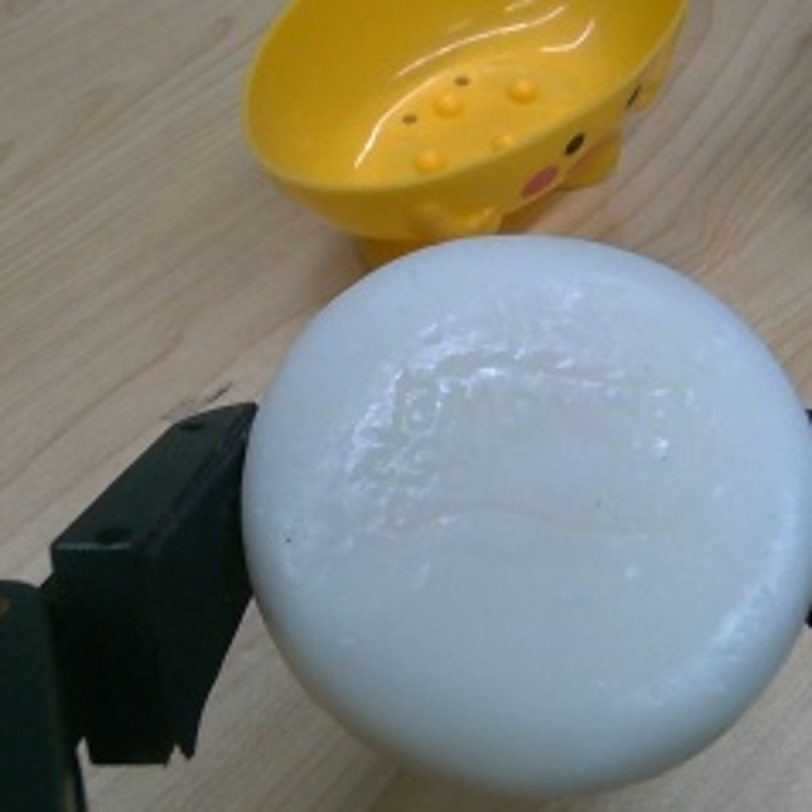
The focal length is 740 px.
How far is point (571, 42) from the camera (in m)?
0.198
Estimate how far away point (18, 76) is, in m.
0.238
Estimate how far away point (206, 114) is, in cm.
23.1
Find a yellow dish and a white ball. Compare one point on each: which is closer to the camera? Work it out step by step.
Yellow dish: pixel (435, 110), depth ≈ 19.3 cm
White ball: pixel (537, 486), depth ≈ 7.5 cm
Compare the depths: 7.5 < 19.3
Closer: white ball
